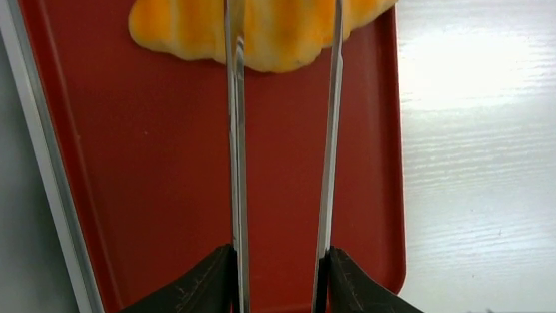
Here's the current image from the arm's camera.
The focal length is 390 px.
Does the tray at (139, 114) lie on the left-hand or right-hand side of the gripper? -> Left
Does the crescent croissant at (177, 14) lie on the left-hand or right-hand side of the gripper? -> Left
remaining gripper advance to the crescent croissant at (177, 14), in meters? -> 0.140 meters
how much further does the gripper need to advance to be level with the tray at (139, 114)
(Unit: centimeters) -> 12.9 centimeters
